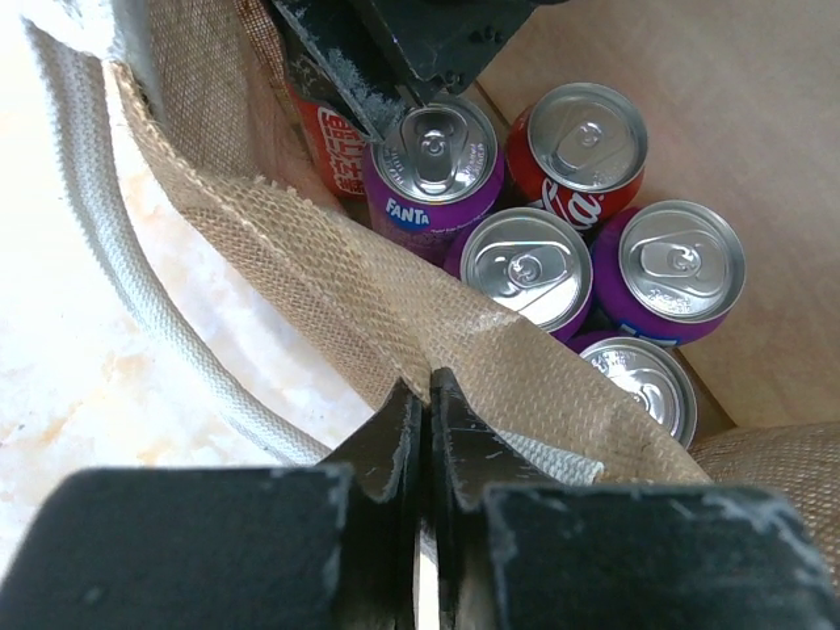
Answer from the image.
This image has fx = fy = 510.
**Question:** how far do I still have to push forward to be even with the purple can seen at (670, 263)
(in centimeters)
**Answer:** 7.3

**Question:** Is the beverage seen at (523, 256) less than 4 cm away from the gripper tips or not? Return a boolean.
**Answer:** False

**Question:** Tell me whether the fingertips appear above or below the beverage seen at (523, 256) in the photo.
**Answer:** Below

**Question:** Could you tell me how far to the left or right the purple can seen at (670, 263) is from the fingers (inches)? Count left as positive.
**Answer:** -3.9

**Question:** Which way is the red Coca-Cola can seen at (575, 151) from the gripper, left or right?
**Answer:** right

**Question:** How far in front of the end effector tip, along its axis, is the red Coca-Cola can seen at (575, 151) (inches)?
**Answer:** 4.5

